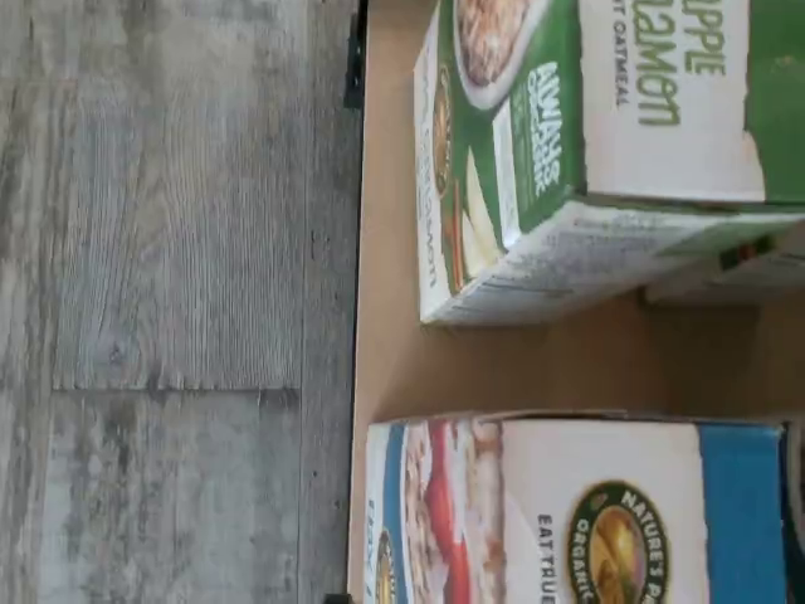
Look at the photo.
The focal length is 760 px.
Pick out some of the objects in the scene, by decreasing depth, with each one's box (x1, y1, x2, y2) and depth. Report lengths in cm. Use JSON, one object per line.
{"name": "cardboard box", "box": [347, 0, 805, 601], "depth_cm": 36.5}
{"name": "cardboard box", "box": [645, 225, 805, 306], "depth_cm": 29.6}
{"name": "green oatmeal box", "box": [414, 0, 805, 323], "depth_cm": 16.4}
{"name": "cardboard box", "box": [362, 417, 786, 604], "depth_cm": 16.4}

